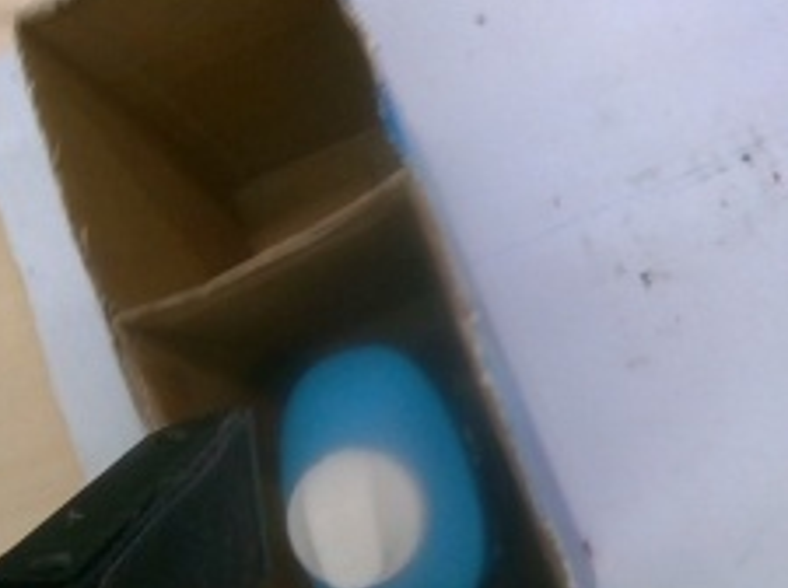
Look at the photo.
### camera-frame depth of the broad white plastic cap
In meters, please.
0.174 m.

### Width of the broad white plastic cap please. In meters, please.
0.032 m.

